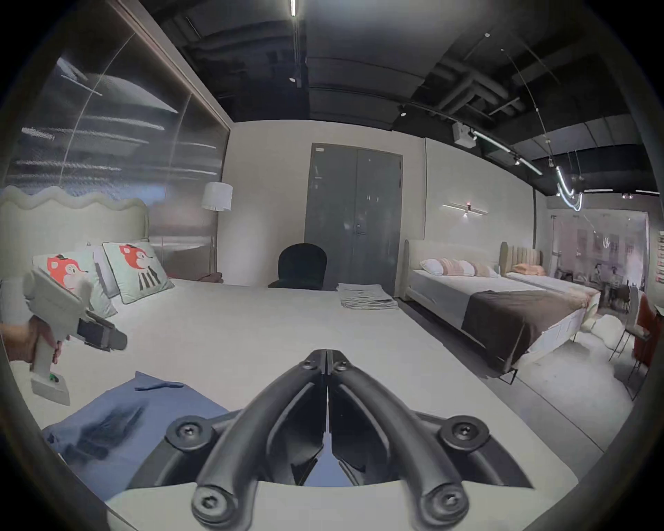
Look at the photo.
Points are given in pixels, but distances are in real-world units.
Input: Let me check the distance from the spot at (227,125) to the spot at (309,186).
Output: 5.7 feet.
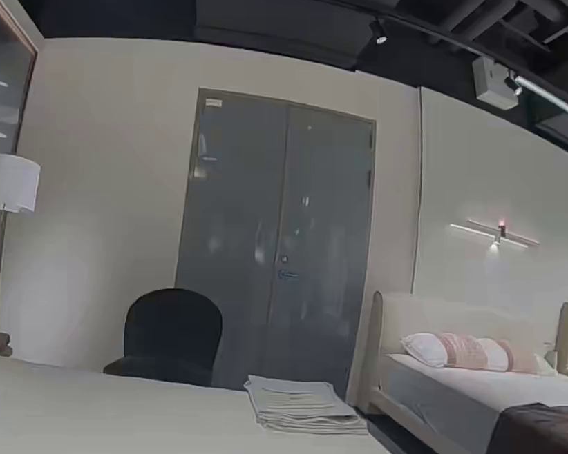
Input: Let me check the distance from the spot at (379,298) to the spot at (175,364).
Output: 5.9 feet.
